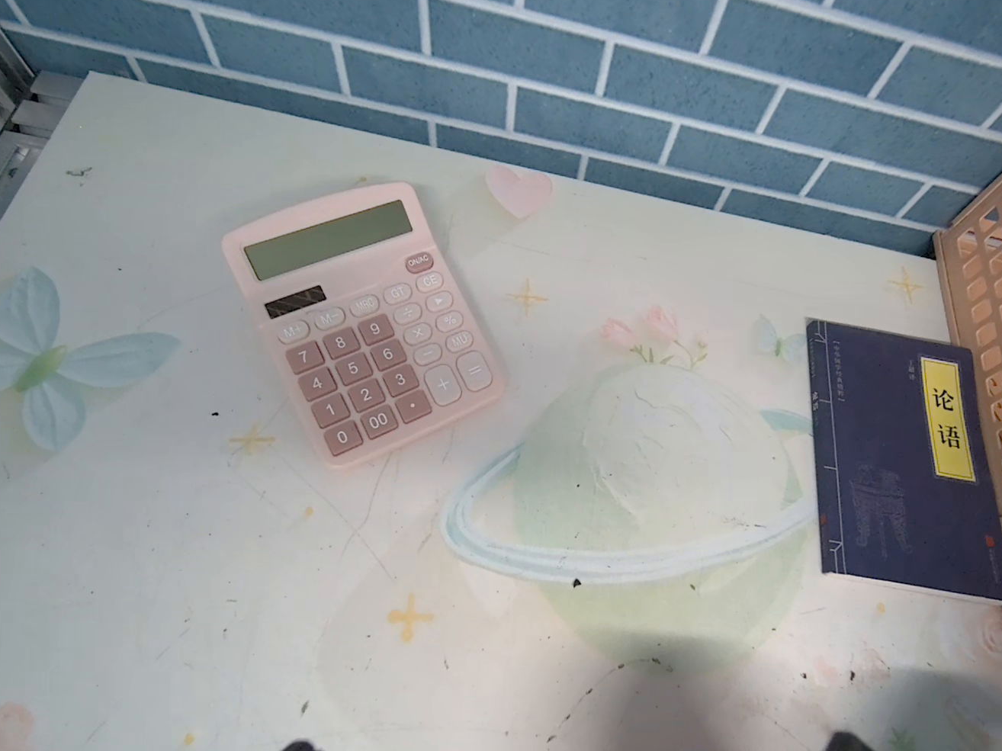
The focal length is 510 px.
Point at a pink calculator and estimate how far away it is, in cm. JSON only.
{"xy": [375, 343], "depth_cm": 30.7}
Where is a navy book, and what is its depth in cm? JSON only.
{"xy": [904, 483], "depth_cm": 35.9}
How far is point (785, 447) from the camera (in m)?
0.36
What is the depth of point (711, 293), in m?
0.39
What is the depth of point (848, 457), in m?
0.36
